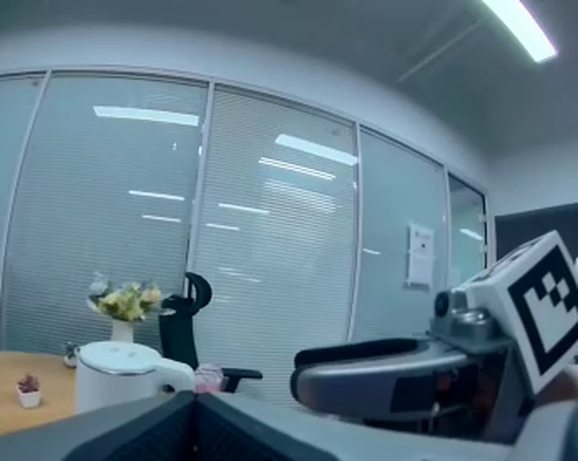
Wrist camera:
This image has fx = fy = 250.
> Along the viewing direction, how far away is the spot at (x=98, y=392) in m?
Roughly 0.22 m.
> Could you tell me how far apart the spot at (x=5, y=320) and the spot at (x=135, y=73) really are in m?
1.71 m
> Assess if the spot at (x=372, y=226) is at a larger distance from the camera than the spot at (x=5, y=320). (yes/no)
yes
> Check: the spot at (x=135, y=73) nearer than 2 m to camera? (yes/no)
yes
> If you measured straight from the spot at (x=409, y=254) to the spot at (x=372, y=226) with a ruler, what would you get in m?
About 0.41 m apart.
